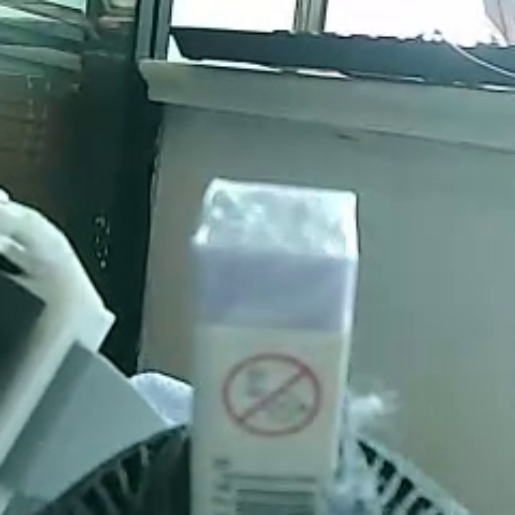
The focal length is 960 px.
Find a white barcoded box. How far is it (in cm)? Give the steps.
Location: (275, 249)
Endpoints: (194, 430), (340, 432)
Span in pixels = √((340 − 194)² + (432 − 430)²) = 146 px
Physical span ≈ 1.6 cm
Distance = focal length × physical span / span in pixels = 960 × 1.6 / 146 = 10.5 cm
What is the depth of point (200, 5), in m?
0.79
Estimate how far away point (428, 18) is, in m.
1.00
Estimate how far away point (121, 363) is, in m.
0.81
